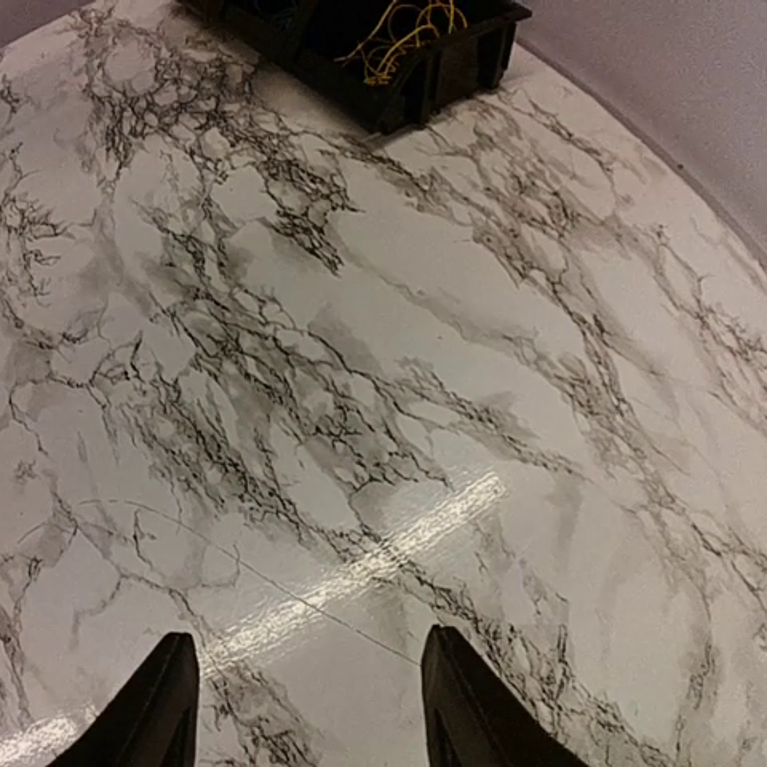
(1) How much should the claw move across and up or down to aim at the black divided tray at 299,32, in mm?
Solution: Left 4 mm / up 171 mm
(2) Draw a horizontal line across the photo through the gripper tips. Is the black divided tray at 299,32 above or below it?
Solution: Above
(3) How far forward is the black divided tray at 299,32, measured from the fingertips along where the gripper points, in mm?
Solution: Around 412 mm
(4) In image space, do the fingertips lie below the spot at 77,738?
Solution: No
